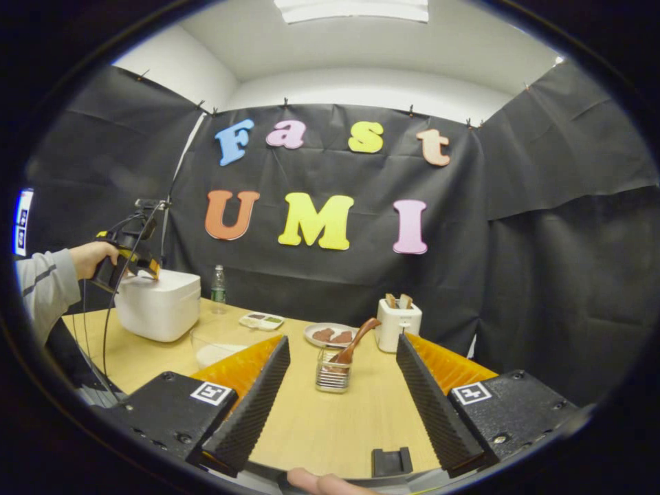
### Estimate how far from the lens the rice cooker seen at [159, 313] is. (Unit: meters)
0.395 meters

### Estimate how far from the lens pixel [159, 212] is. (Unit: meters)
0.910 meters

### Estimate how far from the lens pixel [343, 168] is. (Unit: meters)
1.090 meters

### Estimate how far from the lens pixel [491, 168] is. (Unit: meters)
0.870 meters

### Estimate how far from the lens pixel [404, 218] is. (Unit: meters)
0.994 meters

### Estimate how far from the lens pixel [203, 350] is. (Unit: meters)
0.346 meters

